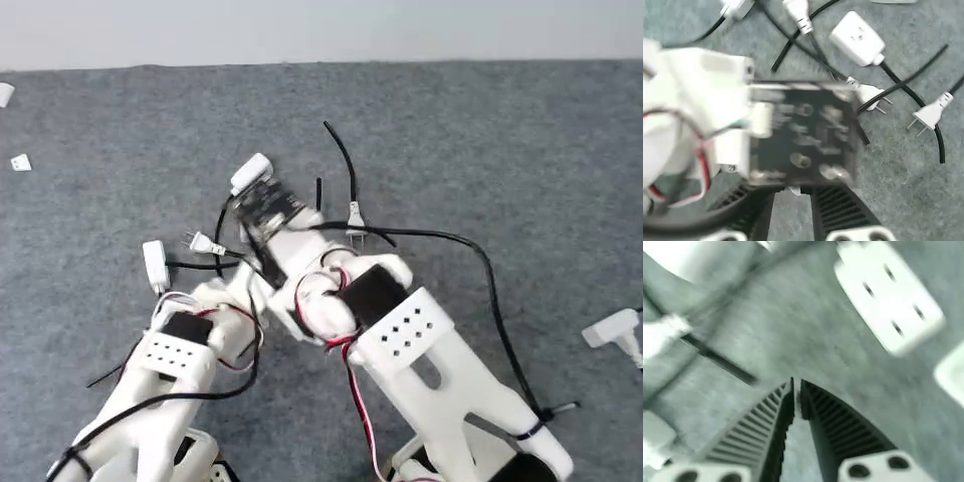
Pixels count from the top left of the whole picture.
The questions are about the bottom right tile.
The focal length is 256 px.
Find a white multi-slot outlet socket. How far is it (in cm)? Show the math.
Pixel: (888, 294)
Opposite edges: (856, 309), (911, 270)
Span in the image = √((911 − 856)² + (309 − 270)²) = 67 px
Physical span ≈ 3.0 cm
Distance from the camera = focal length × physical span / span in the image = 256 × 3.0 / 67 = 11.5 cm
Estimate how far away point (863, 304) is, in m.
0.121
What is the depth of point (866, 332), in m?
0.141
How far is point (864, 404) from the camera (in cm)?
14.3
